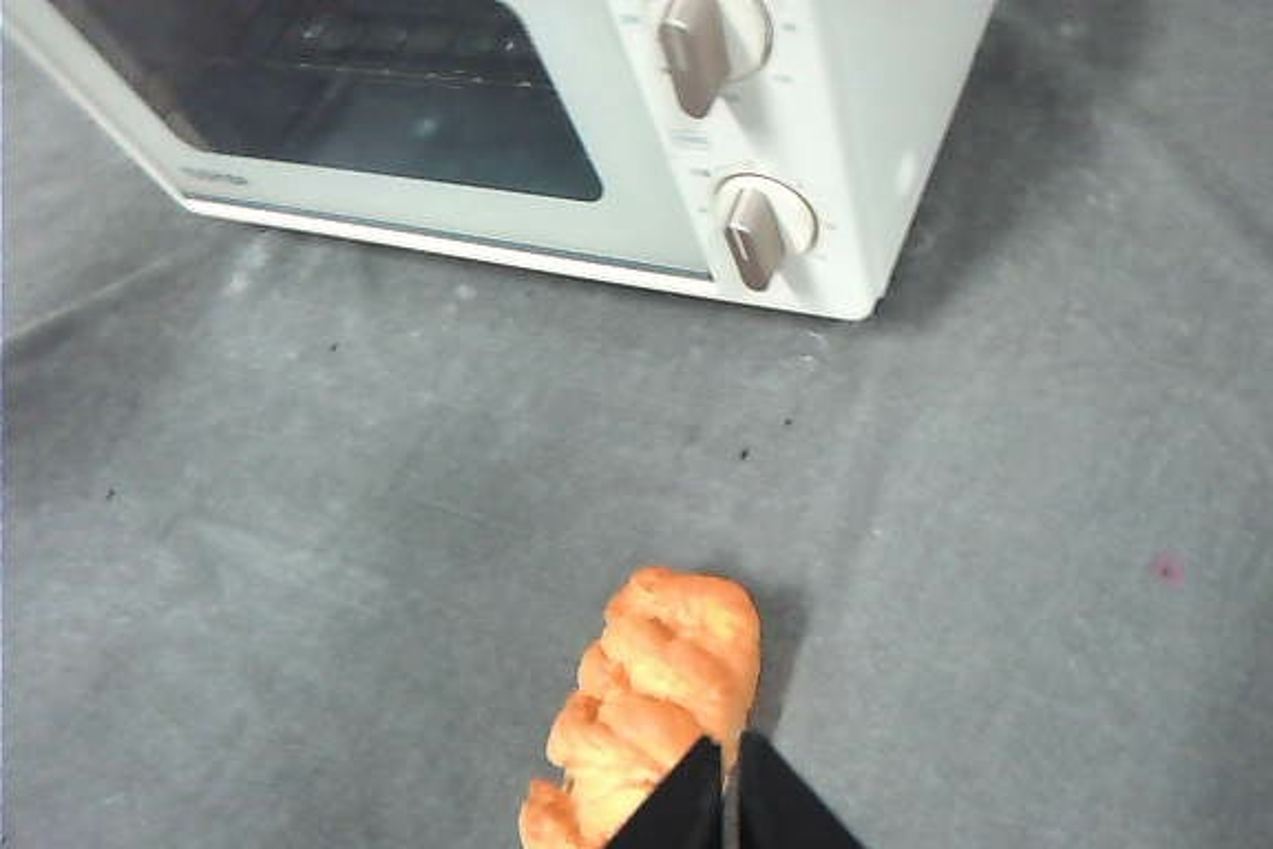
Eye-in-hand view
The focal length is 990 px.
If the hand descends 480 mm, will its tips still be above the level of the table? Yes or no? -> no
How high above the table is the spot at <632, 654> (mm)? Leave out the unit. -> 34
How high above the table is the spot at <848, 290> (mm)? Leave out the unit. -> 48
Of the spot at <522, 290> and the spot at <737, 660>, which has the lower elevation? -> spot at <522, 290>
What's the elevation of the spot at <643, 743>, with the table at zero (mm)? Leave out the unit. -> 38
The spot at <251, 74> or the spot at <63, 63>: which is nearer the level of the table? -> spot at <251, 74>
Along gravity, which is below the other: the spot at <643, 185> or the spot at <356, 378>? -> spot at <356, 378>
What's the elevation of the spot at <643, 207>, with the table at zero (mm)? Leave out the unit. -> 74
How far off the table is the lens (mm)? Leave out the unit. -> 328
